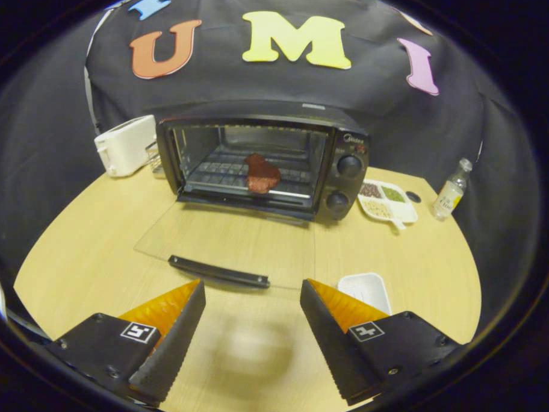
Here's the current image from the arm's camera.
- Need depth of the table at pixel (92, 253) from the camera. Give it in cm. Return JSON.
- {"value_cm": 23.5}
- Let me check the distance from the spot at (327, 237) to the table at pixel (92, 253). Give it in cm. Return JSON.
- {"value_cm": 45.8}
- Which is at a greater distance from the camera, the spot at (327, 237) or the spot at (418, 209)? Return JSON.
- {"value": "spot at (418, 209)"}
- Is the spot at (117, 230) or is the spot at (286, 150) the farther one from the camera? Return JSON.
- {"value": "spot at (286, 150)"}
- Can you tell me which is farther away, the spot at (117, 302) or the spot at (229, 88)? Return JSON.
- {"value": "spot at (229, 88)"}
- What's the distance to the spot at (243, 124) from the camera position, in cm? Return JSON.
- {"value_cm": 25.6}
